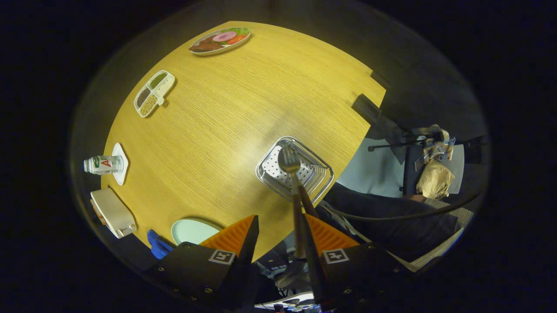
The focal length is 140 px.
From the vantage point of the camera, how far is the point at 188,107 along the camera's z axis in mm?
267

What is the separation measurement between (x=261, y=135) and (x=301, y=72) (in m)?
0.223

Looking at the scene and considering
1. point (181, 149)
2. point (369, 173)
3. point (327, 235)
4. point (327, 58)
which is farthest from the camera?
point (369, 173)

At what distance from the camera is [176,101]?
262 millimetres

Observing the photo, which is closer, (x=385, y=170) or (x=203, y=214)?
(x=203, y=214)

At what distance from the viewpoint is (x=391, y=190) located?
4.295 feet

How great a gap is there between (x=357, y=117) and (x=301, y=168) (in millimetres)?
209

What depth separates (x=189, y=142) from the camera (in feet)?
0.876

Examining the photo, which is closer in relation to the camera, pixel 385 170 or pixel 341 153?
pixel 341 153

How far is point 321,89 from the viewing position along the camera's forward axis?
29.8cm

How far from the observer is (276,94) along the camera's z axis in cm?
28.8

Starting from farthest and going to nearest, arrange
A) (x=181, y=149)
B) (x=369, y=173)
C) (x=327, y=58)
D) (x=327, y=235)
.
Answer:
(x=369, y=173)
(x=327, y=58)
(x=181, y=149)
(x=327, y=235)

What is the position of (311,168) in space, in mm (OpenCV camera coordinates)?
(58, 22, 279)

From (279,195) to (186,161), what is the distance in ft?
0.753

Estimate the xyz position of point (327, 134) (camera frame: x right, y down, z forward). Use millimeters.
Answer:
(99, -60, 294)

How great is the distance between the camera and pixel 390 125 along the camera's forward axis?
1.336 m

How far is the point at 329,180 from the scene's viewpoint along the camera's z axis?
279mm

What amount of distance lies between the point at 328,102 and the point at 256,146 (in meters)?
0.207

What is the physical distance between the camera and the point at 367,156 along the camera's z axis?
1293 mm

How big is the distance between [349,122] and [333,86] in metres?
0.119

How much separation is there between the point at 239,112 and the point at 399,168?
193.9 cm

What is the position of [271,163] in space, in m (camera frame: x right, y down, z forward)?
(-0.022, 0.011, 0.268)

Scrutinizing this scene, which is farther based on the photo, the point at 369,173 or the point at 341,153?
the point at 369,173
